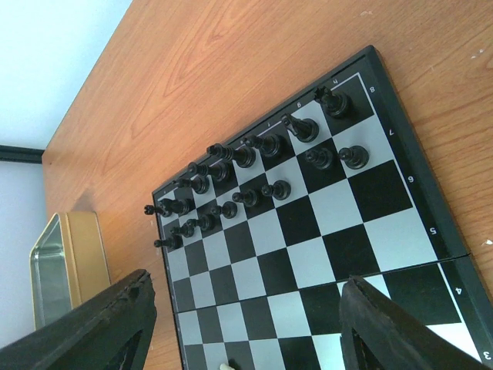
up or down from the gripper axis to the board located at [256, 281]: down
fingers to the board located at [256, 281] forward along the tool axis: 0.11 m
